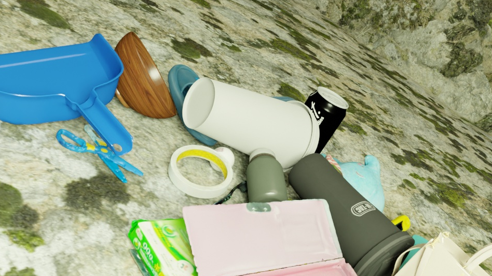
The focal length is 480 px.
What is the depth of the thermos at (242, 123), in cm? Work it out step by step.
Edges: (187, 92), (318, 145)
Real span across the line of sight ≈ 23.5 cm
Span in pixels = sqrt((318 - 187)^2 + (145 - 92)^2) = 141 px
Depth = focal length * real span / span in pixels = 480 * 23.5 / 141 = 80.0 cm
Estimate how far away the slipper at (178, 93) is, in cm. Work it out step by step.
Edges: (182, 64), (206, 145)
Real span across the line of sight ≈ 15.0 cm
Span in pixels = sqrt((206 - 182)^2 + (145 - 64)^2) = 84 px
Depth = focal length * real span / span in pixels = 480 * 15.0 / 84 = 85.7 cm
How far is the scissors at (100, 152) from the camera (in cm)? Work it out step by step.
Edges: (64, 129), (141, 175)
Real span across the line of sight ≈ 12.5 cm
Span in pixels = sqrt((141 - 64)^2 + (175 - 129)^2) = 90 px
Depth = focal length * real span / span in pixels = 480 * 12.5 / 90 = 66.7 cm
